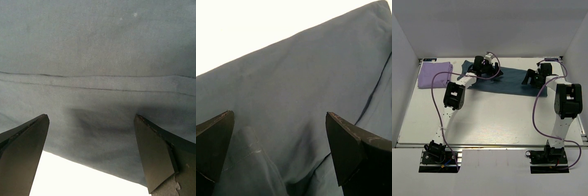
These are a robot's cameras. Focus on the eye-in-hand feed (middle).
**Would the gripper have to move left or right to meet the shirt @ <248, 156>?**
left

